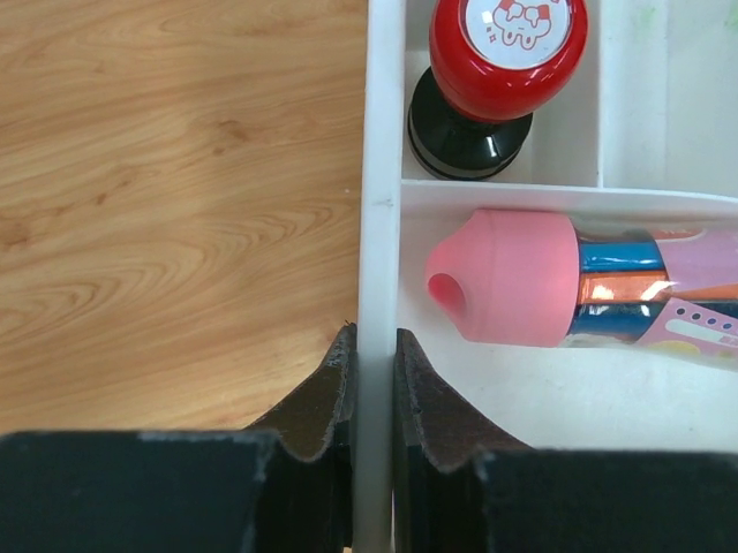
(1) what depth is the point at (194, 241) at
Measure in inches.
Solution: 15.1 in.
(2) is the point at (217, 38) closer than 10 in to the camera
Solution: No.
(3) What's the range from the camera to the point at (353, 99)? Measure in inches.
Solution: 15.3 in.
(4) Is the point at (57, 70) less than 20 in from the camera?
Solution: Yes.
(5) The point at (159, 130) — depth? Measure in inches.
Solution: 15.2 in.
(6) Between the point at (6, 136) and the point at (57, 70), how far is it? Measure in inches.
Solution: 2.5 in.
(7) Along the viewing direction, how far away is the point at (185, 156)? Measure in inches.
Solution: 15.2 in.
